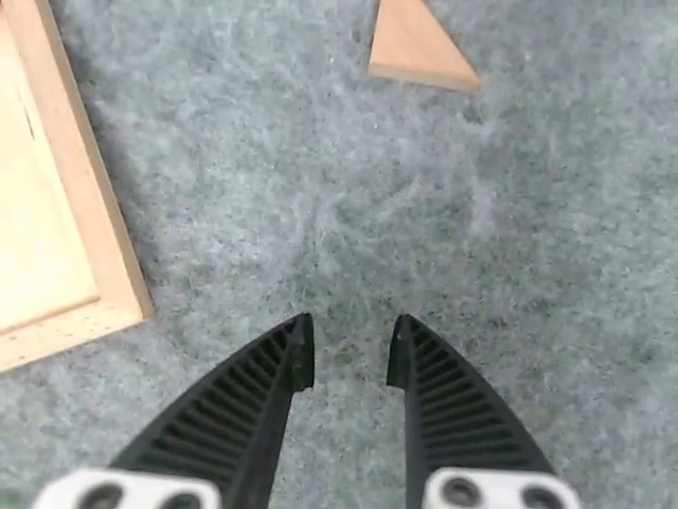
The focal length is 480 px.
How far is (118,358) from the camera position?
14.6 cm

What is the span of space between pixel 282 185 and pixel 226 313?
0.043 meters

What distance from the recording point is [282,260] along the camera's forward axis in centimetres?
14.8

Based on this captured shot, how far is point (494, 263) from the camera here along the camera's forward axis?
0.492 ft

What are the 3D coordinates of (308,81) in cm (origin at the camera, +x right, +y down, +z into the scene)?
(-0.8, -5.3, 15.1)

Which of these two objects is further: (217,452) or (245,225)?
(245,225)

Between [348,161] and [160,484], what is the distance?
0.342 feet

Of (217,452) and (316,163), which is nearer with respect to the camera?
(217,452)

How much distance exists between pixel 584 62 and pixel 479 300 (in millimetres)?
83

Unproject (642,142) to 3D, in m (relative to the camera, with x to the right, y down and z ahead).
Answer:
(0.098, -0.034, 0.153)

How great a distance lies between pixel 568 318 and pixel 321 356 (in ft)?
0.255

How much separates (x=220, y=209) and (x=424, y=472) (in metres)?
0.098

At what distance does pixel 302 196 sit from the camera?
0.149m

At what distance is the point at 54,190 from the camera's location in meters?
0.145

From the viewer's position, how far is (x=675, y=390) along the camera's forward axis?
15.0 centimetres

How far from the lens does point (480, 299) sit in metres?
0.150

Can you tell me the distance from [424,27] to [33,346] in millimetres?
146

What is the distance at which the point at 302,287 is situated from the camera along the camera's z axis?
0.485 ft

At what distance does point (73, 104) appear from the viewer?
0.457ft

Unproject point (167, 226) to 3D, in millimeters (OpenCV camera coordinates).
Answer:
(-51, -7, 149)

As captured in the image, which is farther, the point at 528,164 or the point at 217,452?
the point at 528,164
